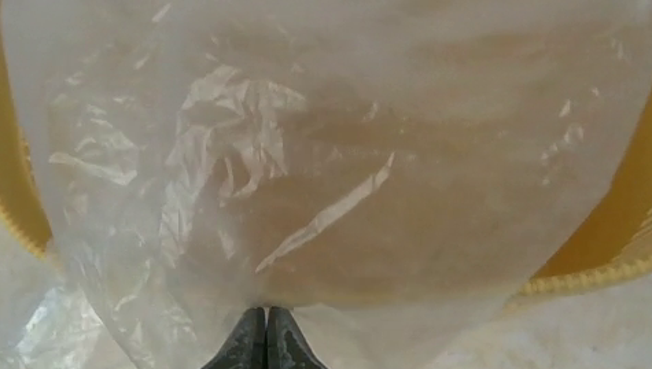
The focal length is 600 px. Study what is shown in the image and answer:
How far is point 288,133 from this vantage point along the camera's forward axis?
0.600ft

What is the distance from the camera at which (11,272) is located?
0.51 metres

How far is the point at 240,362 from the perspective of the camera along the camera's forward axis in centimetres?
10.0

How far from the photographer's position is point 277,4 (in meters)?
0.19

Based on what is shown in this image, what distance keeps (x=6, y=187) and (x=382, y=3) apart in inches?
5.12

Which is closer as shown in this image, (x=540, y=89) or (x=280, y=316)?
(x=280, y=316)

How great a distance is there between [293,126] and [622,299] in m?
0.32

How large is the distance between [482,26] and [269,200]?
0.272ft

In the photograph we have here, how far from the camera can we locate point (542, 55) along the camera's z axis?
186 millimetres

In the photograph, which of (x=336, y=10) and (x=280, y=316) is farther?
(x=336, y=10)

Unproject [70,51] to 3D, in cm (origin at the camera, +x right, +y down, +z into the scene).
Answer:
(-8.4, -4.4, 19.4)

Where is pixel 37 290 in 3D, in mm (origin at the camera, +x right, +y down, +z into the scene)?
(-254, 93, 499)

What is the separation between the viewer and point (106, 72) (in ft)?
0.63

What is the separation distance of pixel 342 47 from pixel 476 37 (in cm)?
4.0

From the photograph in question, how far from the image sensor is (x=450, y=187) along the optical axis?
0.18m

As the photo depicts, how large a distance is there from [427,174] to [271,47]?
0.205 feet

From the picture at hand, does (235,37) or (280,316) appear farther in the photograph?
(235,37)

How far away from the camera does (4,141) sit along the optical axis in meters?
0.19

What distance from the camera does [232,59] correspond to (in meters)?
0.19

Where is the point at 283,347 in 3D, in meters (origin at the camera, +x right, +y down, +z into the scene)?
(-0.008, 0.031, 0.110)
